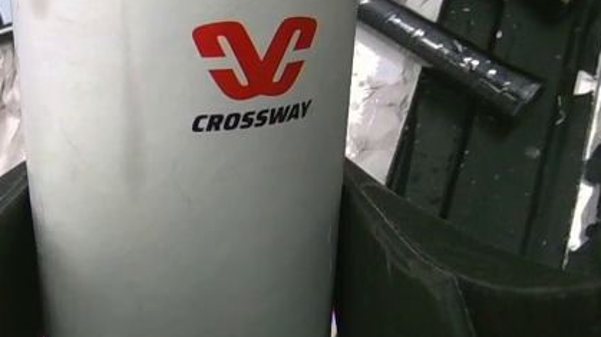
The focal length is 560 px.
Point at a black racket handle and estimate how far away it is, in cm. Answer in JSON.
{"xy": [488, 78], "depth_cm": 31.6}
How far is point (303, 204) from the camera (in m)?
0.095
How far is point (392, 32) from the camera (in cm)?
35.1
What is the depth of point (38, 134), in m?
0.092
